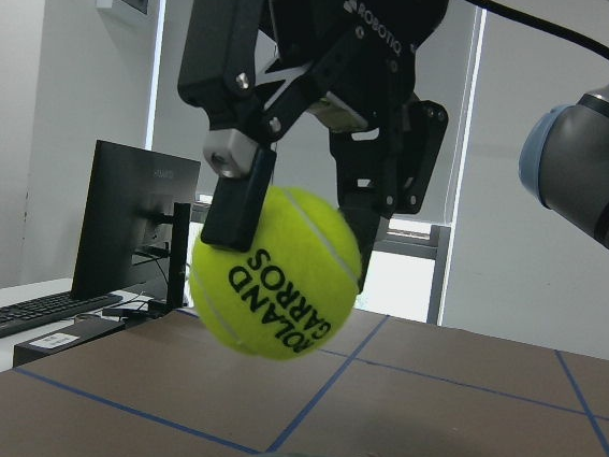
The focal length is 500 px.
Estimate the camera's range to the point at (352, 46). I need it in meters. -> 0.198m.
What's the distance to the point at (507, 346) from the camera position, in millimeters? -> 1174mm, roughly.
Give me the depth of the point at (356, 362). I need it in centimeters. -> Roughly 92.3cm from the viewpoint.
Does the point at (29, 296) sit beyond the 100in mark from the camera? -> no
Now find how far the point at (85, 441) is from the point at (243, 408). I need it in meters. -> It comes to 0.207m.
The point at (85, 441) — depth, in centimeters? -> Looks like 54.8cm.
